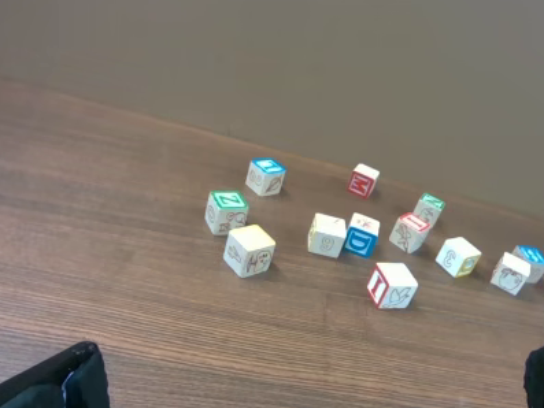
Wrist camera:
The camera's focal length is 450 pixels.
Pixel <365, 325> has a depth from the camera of 14.3 in.
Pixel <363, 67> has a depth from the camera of 22.3 in.
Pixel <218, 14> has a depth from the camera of 21.5 in.
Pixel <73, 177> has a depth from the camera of 17.7 in.
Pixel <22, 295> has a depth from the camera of 12.4 in.
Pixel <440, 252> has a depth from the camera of 18.5 in.
